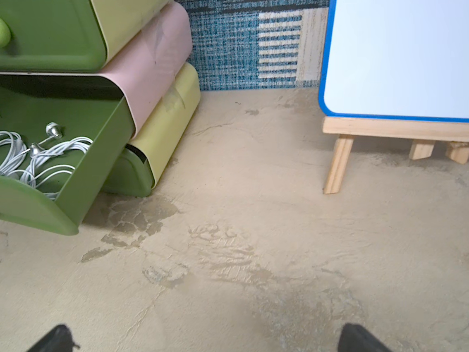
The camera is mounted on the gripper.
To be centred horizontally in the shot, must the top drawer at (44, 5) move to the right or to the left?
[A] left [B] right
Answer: [B] right
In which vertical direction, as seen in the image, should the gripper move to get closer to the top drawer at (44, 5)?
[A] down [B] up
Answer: [B] up
